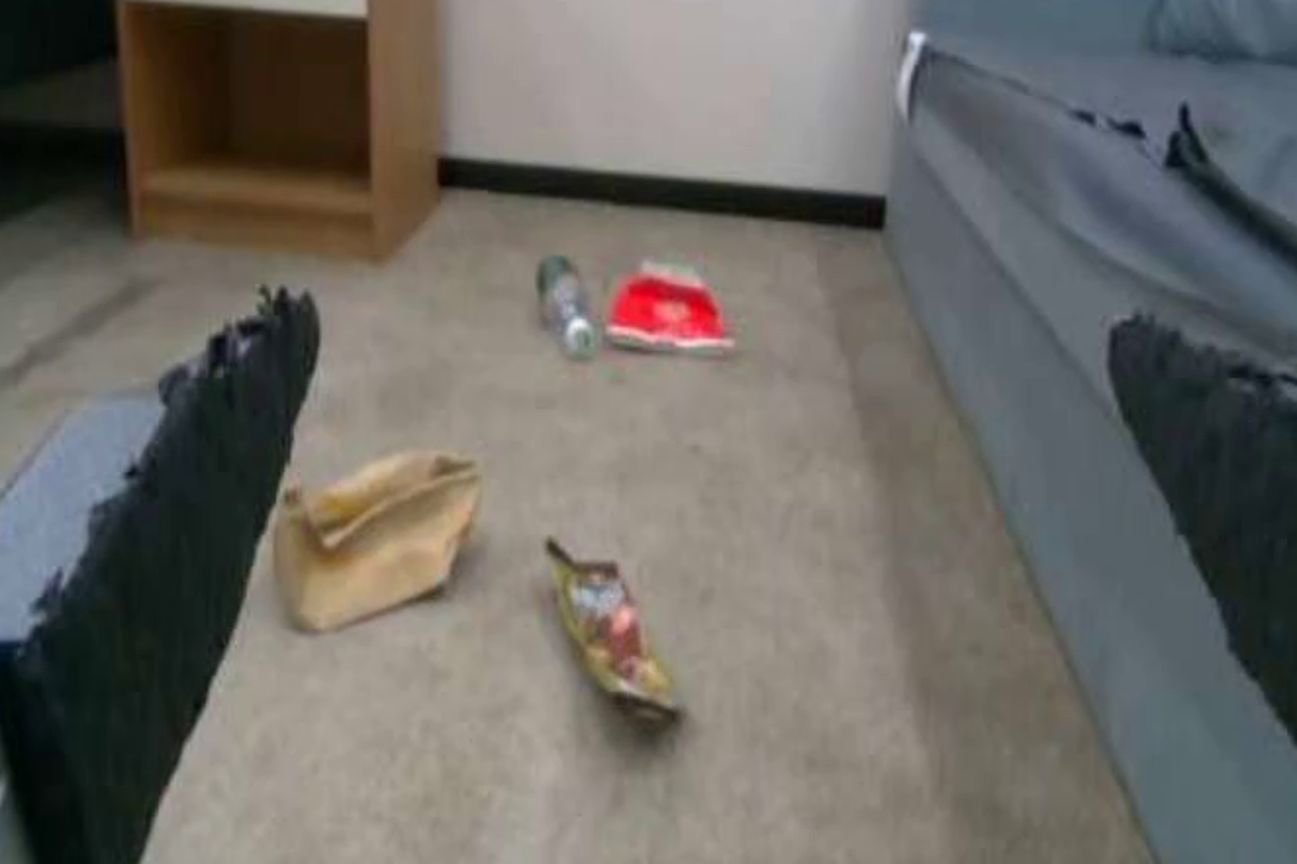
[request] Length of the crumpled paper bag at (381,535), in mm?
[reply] 167
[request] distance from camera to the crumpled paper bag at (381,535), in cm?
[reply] 78.2
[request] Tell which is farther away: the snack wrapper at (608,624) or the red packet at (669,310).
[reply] red packet
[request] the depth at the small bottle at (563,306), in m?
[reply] 1.230
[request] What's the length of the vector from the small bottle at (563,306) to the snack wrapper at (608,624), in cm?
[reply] 52.5
